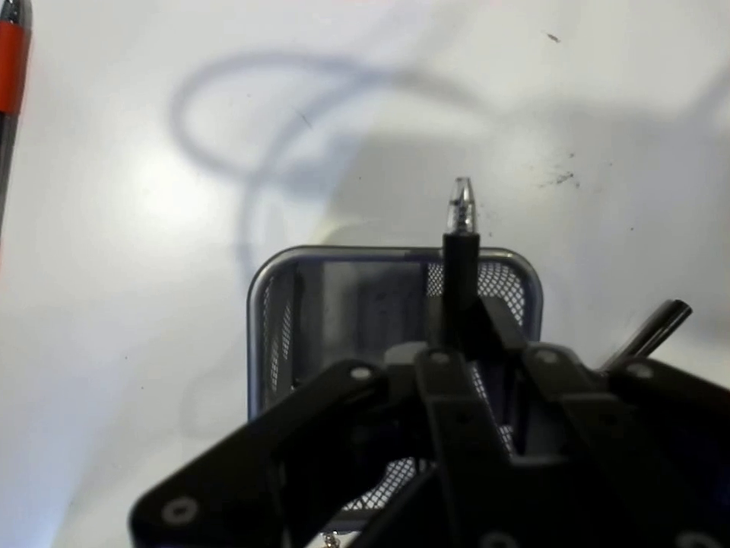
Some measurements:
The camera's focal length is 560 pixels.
Prompt: Is the surface at [181, 504] farther from the camera than the black pen @ [461, 259], or is it the other way around? Answer in a sentence.
Response: Comparing the black pen @ [461, 259] and the surface at [181, 504], the more distant object is the black pen @ [461, 259].

Prompt: Does the camera see the surface at [71, 179] at a greater distance than the surface at [355, 371]? (Y/N)
Response: Y.

Prompt: what depth is the surface at [153, 193] at
Answer in a sentence.
Response: As far as I can tell, the surface at [153, 193] is 0.270 m from the camera.

Prompt: the surface at [230, 301] vs the surface at [515, 405], which is further away
Answer in a sentence.
Response: Comparing the surface at [515, 405] and the surface at [230, 301], the more distant object is the surface at [230, 301].

Prompt: Range to the surface at [233, 173]? Answer in a sentence.
Response: Looking through the camera, the surface at [233, 173] is about 0.274 m away.

